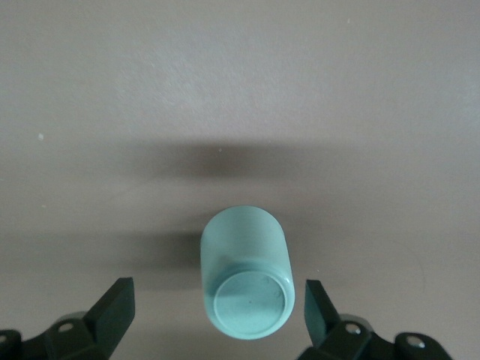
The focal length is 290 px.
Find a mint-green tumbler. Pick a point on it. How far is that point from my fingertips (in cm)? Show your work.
Where the fingertips would meet: at (222, 286), depth ≈ 16.4 cm
Mint-green tumbler: at (249, 292), depth ≈ 16.8 cm
Forward = object depth - fingertip depth = 16.8 - 16.4 = 0.4 cm
Right of the fingertips ≈ 1.5 cm
Down from the fingertips ≈ 0.4 cm
Distance = √(forward² + right² + down²) = √(0.4² + 1.5² + 0.4²) = 1.6 cm
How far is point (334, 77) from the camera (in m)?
0.23
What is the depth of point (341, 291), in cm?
26.8
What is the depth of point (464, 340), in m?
0.28
